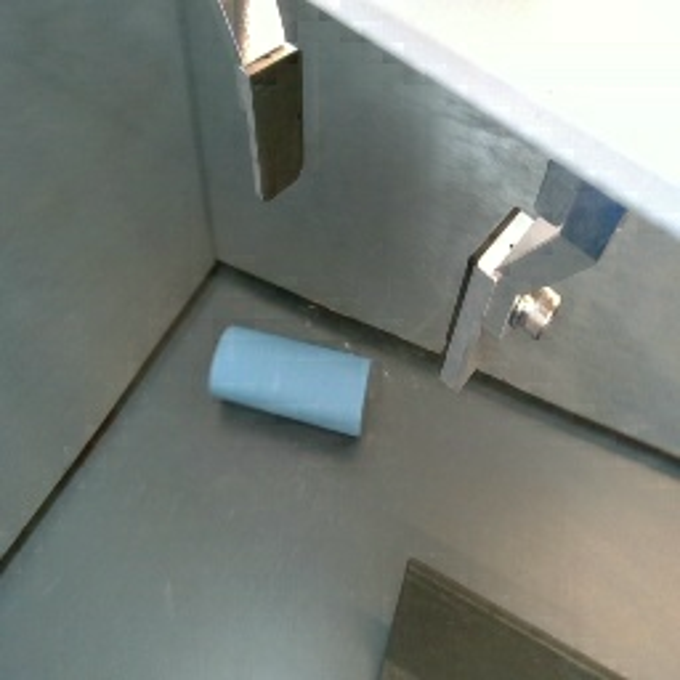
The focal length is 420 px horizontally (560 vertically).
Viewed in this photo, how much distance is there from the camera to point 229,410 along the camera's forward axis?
28.4cm

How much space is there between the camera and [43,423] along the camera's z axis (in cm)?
24.9

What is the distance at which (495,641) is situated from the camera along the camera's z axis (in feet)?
0.61

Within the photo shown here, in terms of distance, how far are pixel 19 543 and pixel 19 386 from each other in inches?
2.70

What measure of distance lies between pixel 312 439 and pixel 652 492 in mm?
209

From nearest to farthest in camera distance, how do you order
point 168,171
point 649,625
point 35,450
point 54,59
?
point 649,625
point 35,450
point 54,59
point 168,171

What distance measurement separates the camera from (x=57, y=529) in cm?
24.4

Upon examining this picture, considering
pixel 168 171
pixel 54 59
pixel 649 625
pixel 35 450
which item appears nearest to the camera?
pixel 649 625

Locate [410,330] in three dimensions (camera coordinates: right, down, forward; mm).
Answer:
(55, -6, 295)

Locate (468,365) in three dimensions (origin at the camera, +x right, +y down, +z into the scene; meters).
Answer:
(0.044, 0.005, 0.133)

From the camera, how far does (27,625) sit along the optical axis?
8.63 inches

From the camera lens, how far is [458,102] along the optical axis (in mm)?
281

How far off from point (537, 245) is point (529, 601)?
18.1cm

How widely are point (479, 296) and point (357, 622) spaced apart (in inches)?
6.31

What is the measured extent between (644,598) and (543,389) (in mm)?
99

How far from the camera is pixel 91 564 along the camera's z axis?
0.23 m

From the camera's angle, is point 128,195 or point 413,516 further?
point 128,195

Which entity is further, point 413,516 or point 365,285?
point 365,285

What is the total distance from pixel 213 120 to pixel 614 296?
308 mm

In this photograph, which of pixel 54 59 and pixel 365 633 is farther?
pixel 54 59

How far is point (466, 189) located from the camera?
0.28 meters

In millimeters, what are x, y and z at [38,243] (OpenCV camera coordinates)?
(-184, -47, 258)

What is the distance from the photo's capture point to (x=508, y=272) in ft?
0.35
